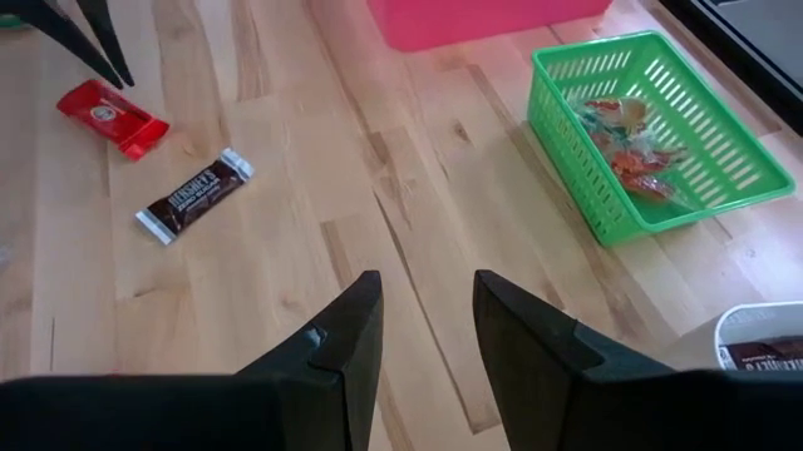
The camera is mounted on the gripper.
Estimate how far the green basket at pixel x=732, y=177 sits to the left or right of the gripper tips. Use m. right 0.215 m
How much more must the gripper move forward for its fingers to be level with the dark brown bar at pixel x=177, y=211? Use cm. 16.1 cm
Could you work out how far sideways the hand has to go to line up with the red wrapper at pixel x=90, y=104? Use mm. left 244 mm
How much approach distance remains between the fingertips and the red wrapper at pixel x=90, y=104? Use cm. 22.2 cm
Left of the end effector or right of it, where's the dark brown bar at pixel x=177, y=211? left
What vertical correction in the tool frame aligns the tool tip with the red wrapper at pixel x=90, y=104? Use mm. up 32 mm
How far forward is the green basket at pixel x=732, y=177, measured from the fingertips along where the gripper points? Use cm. 17.3 cm
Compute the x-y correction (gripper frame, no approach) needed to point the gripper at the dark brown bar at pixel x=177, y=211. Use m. left 0.158 m, down 0.032 m
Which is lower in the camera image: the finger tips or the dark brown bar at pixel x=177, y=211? the finger tips
